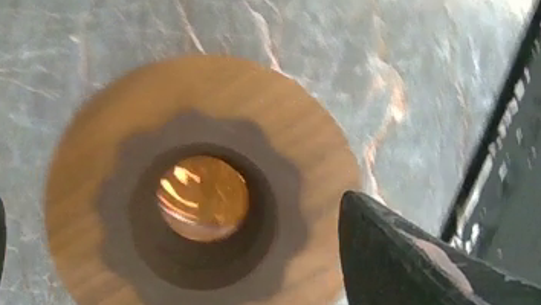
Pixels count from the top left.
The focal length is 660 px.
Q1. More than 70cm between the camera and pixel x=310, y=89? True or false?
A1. false

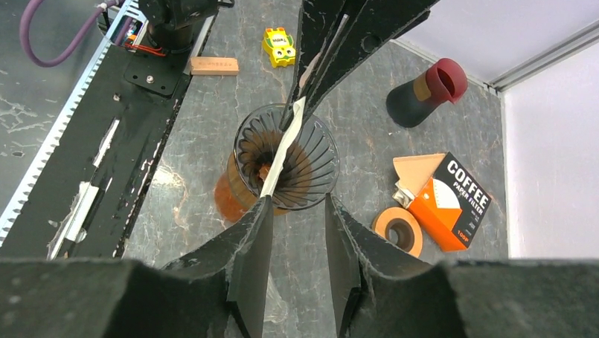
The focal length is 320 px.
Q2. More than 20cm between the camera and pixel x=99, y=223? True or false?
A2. true

